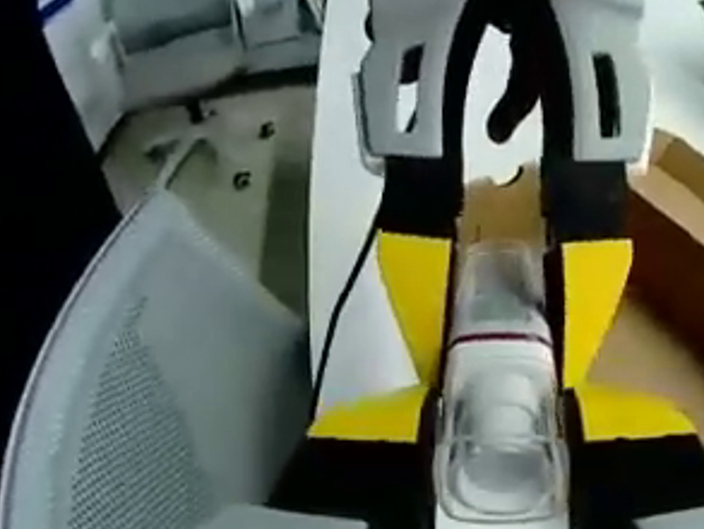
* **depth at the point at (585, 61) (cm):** 12.2
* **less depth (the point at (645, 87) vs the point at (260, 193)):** point at (645, 87)
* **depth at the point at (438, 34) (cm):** 13.5
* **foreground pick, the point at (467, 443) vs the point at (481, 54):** point at (467, 443)
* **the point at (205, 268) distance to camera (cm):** 34.2
